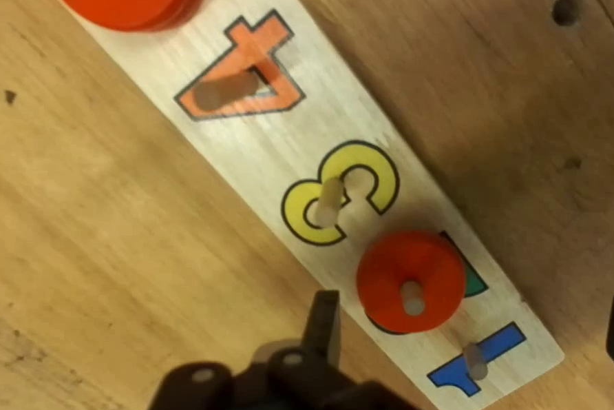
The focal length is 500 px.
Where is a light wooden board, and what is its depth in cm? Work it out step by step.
Position in the image: (269, 149)
Opposite edges: (260, 218), (379, 107)
Size in the image = √((379 - 260)² + (218 - 107)²) = 163 px
Actual size ≈ 5.7 cm
Distance = focal length × actual size / size in the image = 500 × 5.7 / 163 = 17.5 cm
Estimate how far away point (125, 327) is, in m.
0.197
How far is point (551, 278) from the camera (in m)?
0.192
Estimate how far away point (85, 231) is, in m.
0.181
